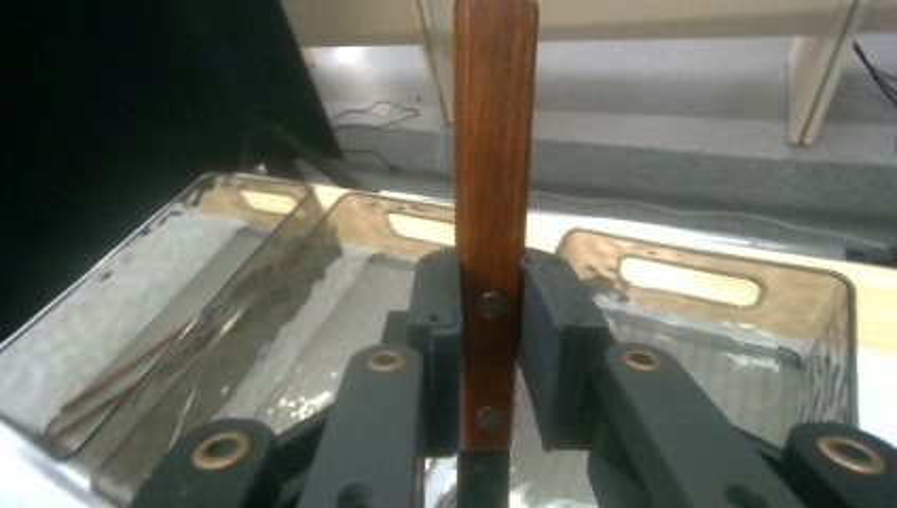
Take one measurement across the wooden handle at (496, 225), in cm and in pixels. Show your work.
Actual size ≈ 1.2 cm
Endpoints: (458, 225), (523, 225)
Size in the image = 523 − 458 = 65 px
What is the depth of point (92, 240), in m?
1.056
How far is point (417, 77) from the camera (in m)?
2.119
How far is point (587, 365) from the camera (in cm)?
6.9
